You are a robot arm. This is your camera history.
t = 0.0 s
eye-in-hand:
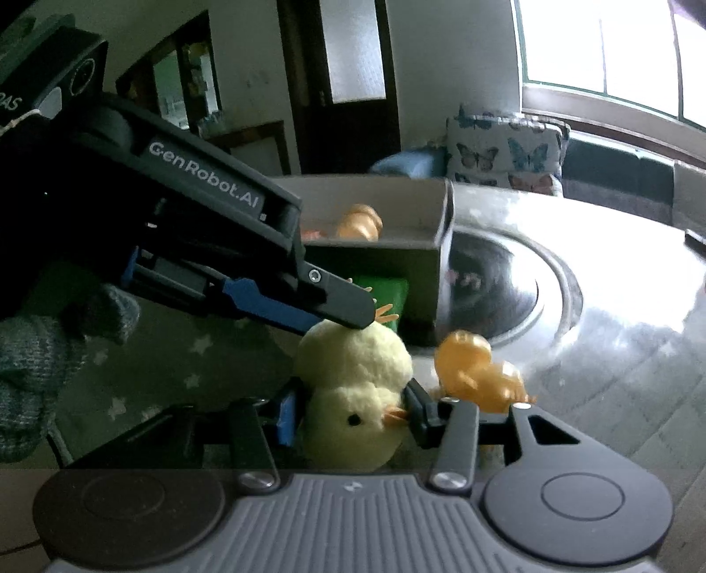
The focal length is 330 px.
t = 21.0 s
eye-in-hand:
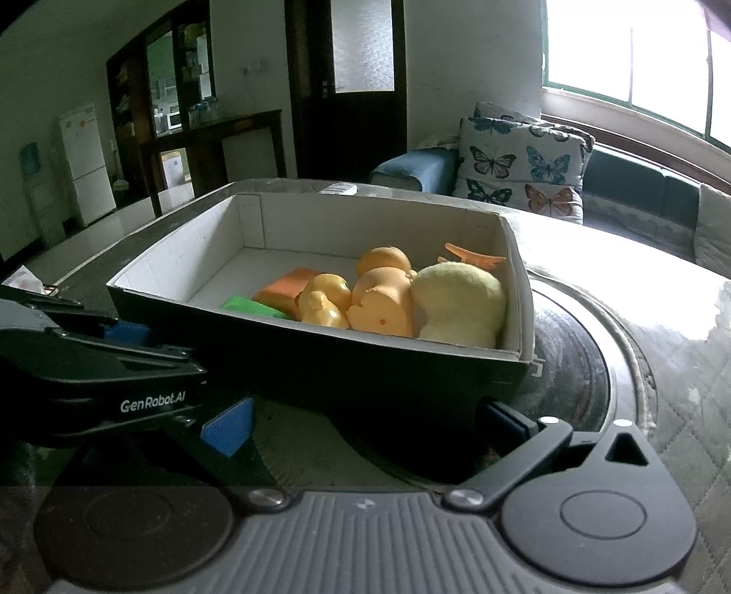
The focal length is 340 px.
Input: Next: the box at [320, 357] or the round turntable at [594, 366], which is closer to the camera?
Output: The box is nearer.
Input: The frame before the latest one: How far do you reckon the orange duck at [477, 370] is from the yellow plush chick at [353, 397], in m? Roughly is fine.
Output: Roughly 0.08 m in a straight line.
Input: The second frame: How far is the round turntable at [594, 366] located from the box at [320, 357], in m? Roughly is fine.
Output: It comes to 0.21 m.
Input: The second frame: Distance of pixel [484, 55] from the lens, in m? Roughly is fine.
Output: It's 1.33 m away.
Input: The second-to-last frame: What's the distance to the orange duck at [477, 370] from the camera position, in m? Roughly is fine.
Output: Its depth is about 0.17 m.
